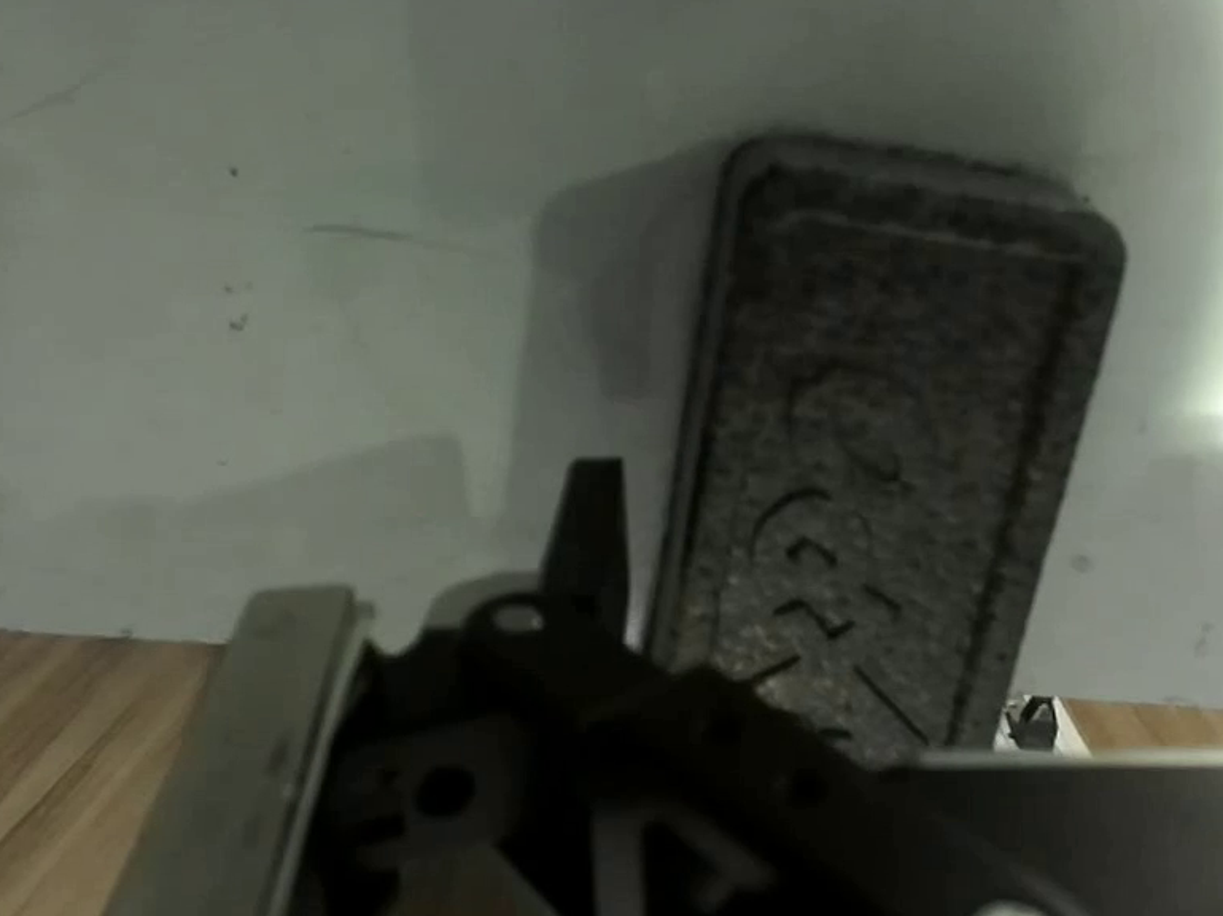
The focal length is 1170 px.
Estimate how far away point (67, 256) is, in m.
0.17
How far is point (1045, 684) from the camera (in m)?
0.19
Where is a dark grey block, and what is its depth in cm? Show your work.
Location: (913, 271)
Edge pixels: (685, 417), (1063, 488)
Size in the image = √((1063 - 685)² + (488 - 417)²) = 385 px
Real size ≈ 5.4 cm
Distance = focal length × real size / size in the image = 1170 × 5.4 / 385 = 16.4 cm
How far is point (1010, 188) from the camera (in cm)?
16.1
